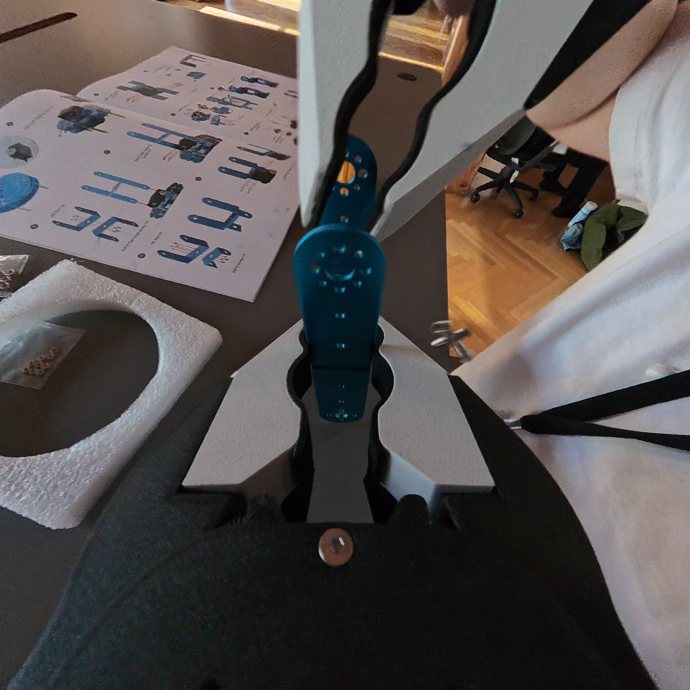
the point at (605, 327) vs the point at (189, 512) closest: point at (189, 512)
3D dist the point at (605, 327) to the point at (588, 473) (inches): 4.1
the point at (44, 297) / the point at (189, 512) distance (inches): 7.9
depth to the point at (588, 473) (inches): 7.6
the point at (651, 465)/the point at (9, 610) closer to camera: point at (9, 610)
